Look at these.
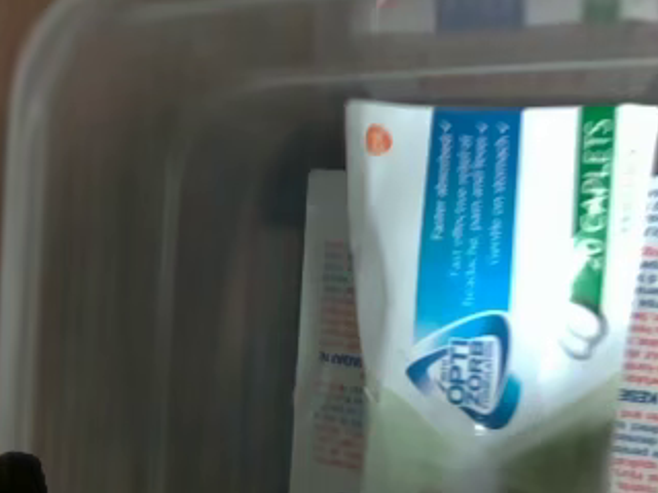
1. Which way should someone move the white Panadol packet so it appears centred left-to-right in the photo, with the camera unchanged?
left
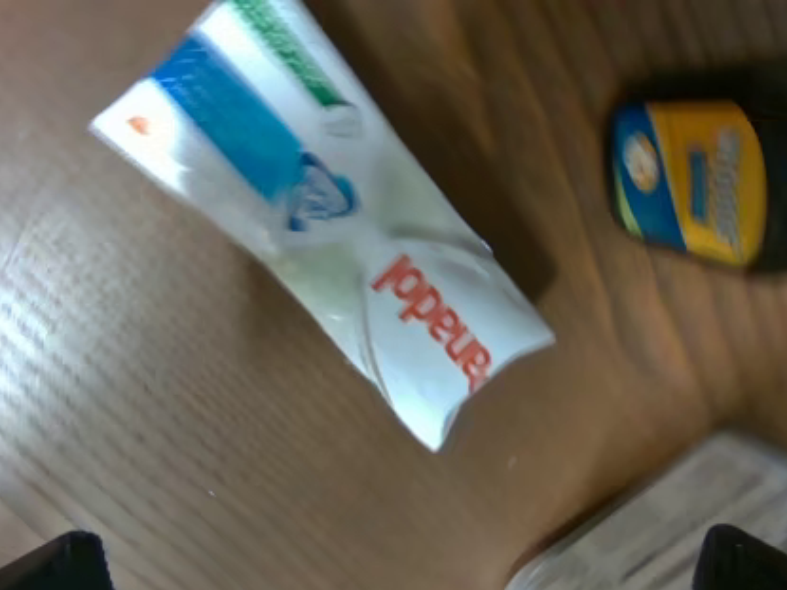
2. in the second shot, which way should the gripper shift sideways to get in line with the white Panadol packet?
left
